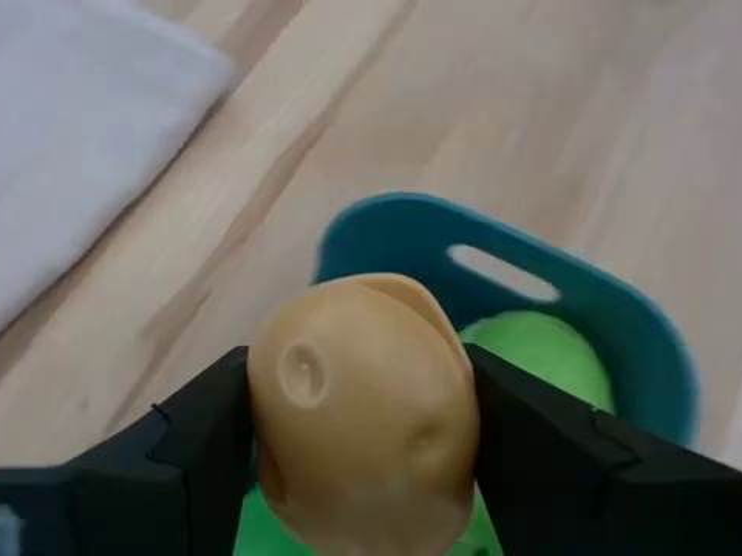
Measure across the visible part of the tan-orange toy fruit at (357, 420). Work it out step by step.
Actual size ≈ 3.8 cm
Edges: (257, 431), (477, 407)
Size in pixels = √((477 − 257)² + (431 − 407)²) = 221 px
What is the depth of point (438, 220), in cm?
14.1
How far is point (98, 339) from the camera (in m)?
0.19
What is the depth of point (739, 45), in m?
0.24
